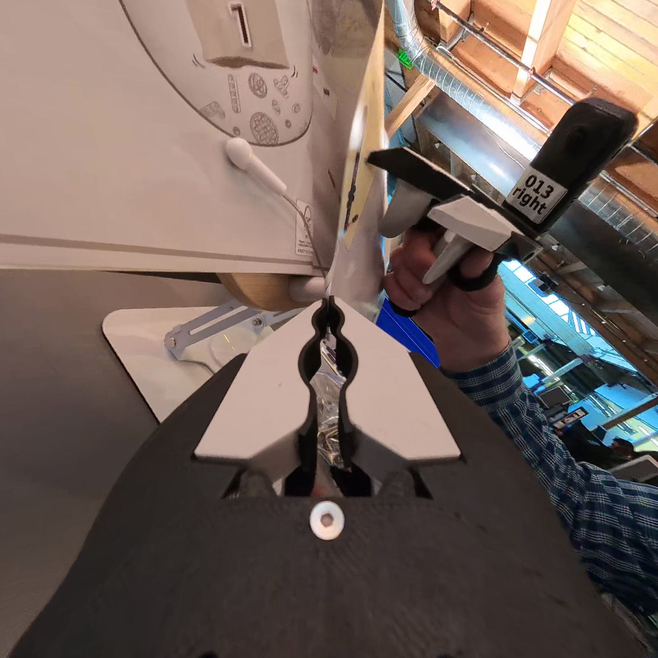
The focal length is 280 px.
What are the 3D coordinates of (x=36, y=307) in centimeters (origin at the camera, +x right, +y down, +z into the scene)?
(-23.6, -1.8, 22.3)

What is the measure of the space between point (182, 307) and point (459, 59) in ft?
17.48

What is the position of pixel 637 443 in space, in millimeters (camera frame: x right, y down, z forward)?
(5342, 1988, 4773)

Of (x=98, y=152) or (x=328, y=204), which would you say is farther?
(x=328, y=204)

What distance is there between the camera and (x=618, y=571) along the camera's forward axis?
298 mm

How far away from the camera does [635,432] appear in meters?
4.95

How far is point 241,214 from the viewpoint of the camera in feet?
0.37

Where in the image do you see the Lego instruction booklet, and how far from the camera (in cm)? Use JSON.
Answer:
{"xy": [142, 142], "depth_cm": 8.7}

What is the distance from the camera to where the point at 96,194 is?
81mm

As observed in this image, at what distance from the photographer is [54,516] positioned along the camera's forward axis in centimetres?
15.4

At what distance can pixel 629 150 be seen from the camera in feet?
9.64

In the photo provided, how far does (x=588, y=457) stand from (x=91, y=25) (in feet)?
9.76

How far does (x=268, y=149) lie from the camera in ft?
0.40

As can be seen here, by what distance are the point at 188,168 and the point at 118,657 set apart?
0.390 ft

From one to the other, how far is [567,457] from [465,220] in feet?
1.19

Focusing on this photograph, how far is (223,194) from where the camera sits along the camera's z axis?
107 millimetres

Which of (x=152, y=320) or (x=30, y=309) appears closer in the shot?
(x=30, y=309)
